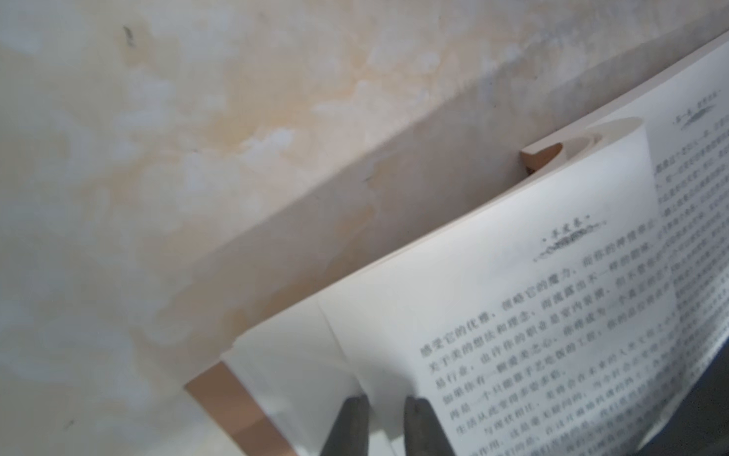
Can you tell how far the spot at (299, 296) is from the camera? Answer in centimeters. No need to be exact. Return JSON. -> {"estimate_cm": 11}
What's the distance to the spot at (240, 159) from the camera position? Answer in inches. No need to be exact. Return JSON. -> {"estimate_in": 4}
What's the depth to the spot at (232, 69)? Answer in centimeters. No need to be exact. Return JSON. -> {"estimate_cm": 9}
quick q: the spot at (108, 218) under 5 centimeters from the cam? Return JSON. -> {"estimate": false}
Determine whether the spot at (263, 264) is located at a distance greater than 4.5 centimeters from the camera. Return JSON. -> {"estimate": true}
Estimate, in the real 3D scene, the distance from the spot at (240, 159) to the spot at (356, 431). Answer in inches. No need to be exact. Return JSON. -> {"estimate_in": 3}
